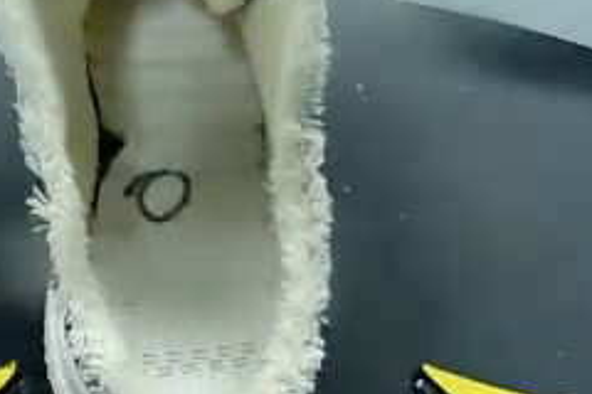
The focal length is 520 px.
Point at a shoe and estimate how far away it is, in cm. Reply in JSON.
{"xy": [176, 323], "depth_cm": 14.9}
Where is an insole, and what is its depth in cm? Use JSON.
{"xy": [181, 225], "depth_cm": 17.3}
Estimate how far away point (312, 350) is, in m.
0.11
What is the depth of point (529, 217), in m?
0.22
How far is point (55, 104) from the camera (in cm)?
12.2
